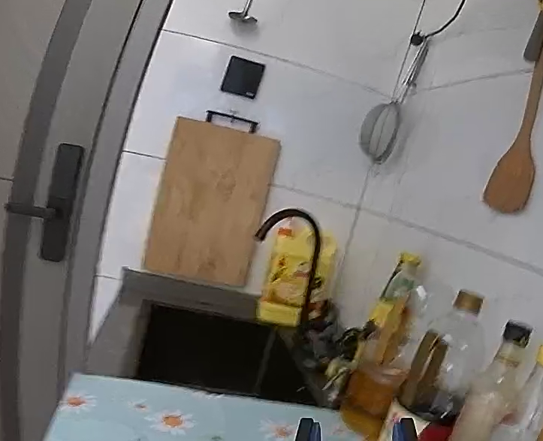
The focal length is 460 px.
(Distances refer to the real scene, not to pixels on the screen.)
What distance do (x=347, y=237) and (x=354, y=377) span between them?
0.549 meters

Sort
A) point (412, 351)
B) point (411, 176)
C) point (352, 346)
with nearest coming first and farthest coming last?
point (412, 351) < point (352, 346) < point (411, 176)

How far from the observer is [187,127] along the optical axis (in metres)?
1.056

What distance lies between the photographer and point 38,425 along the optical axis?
1.110 m

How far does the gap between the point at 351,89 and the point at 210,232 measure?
1.597 ft

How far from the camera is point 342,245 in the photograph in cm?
116.9

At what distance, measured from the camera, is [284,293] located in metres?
1.087

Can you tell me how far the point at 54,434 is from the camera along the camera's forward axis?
0.451 m

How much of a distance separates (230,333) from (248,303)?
95 millimetres

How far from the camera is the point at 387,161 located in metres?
1.070

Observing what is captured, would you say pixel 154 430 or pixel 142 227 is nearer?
pixel 154 430

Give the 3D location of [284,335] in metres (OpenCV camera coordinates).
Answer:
(0.027, 0.258, 1.026)

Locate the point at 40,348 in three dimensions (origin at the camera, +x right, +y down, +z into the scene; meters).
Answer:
(-0.626, 0.298, 1.091)

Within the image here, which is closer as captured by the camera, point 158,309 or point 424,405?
point 424,405

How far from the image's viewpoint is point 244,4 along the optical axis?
3.456 ft

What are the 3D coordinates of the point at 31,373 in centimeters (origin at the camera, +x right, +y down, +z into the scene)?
(-66.7, 36.6, 109.3)

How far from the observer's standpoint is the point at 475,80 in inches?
30.63

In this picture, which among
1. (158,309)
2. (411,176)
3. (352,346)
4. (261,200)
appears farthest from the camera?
(261,200)

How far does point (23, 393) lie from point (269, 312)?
734mm

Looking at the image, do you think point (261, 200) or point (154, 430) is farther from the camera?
point (261, 200)

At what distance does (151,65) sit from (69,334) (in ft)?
2.245

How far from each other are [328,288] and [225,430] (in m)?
0.617

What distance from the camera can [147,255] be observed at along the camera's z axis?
3.526 ft
